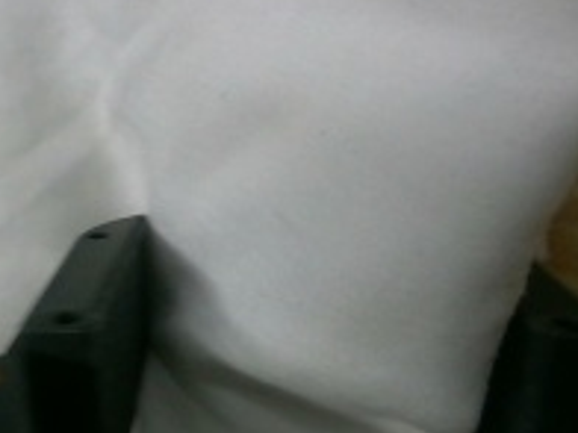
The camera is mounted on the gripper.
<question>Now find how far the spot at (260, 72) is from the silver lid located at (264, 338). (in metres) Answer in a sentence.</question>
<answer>I'd need a view that shows the silver lid, and this one doesn't.</answer>
<question>i need the depth for the cloth located at (263, 113)
(in metres) Tell me briefly.</question>
<answer>Maybe 0.089 m.</answer>
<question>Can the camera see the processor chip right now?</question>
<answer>No.</answer>
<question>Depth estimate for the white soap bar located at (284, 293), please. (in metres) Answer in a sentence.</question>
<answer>I don't see any white soap bar in this image.</answer>
